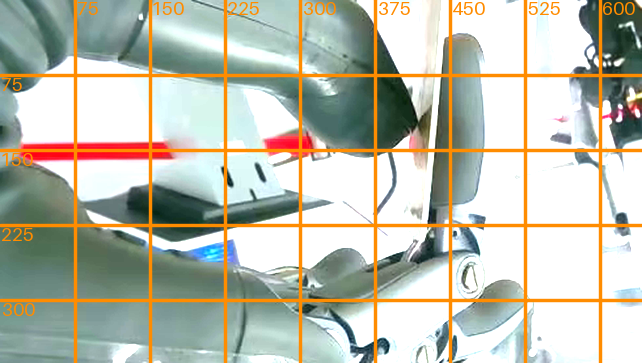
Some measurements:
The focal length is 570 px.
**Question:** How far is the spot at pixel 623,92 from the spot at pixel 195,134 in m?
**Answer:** Approx. 1.36m.

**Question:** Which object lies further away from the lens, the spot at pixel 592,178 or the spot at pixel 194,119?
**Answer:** The spot at pixel 592,178.

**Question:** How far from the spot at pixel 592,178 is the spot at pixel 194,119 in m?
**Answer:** Approx. 1.41m.

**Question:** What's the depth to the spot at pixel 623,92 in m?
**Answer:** Approx. 1.74m.

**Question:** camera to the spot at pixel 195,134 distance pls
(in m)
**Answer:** Approx. 1.32m.

